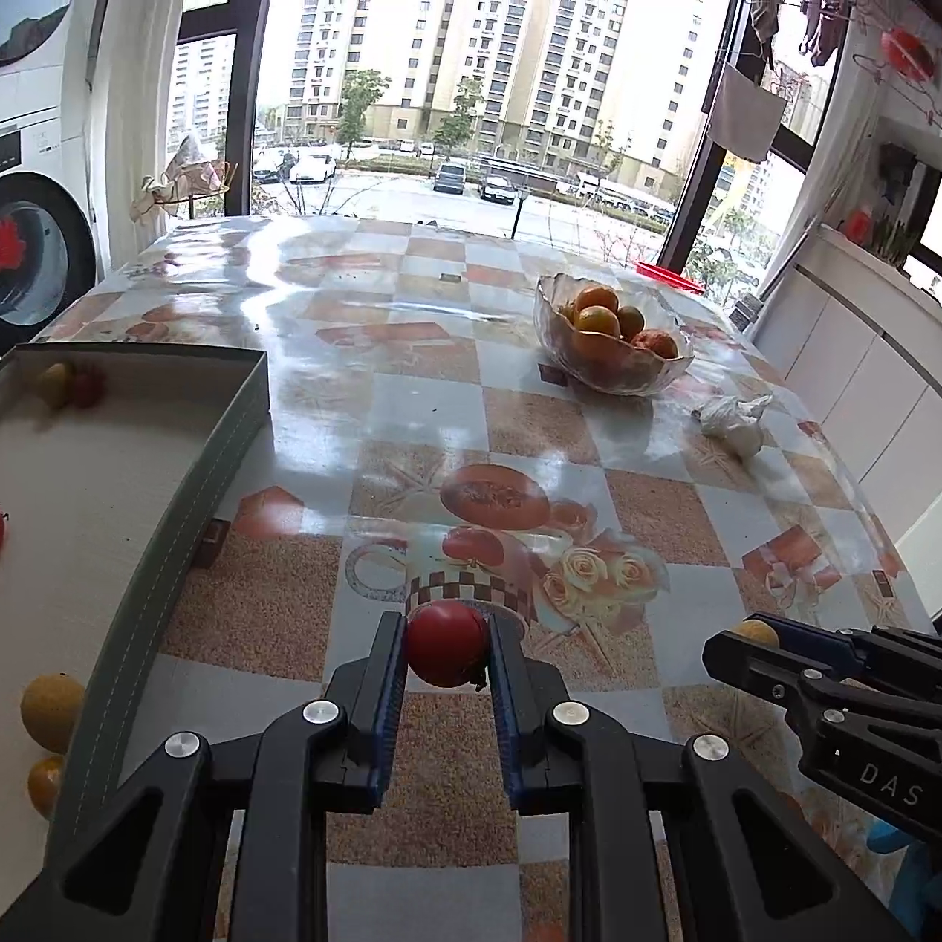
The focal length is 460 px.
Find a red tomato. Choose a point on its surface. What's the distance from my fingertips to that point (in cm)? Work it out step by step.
Where the fingertips would meet: at (447, 628), depth: about 13.1 cm
Red tomato: at (446, 643), depth: about 10.9 cm
Forward = object depth - fingertip depth = 10.9 - 13.1 = -2.2 cm
Right of the fingertips: about 0.0 cm
Down from the fingertips: about -0.2 cm
Straight-line distance = sqrt(forward^2 + right^2 + down^2) = sqrt((-2.2)^2 + 0.0^2 + (-0.2)^2) = 2.2 cm
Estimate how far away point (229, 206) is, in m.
1.282
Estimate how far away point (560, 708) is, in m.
0.079
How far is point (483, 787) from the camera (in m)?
0.129
